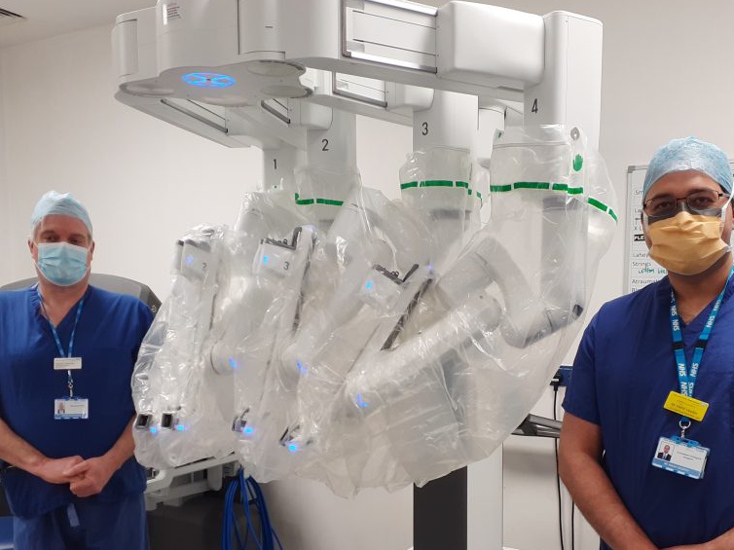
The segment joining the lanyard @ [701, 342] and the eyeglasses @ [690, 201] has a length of 0.27 m.
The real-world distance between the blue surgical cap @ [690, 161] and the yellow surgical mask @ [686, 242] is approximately 0.16 m.
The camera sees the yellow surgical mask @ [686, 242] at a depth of 1.77 m.
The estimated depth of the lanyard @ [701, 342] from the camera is 1.79 m.
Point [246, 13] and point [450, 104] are 0.44 m apart.
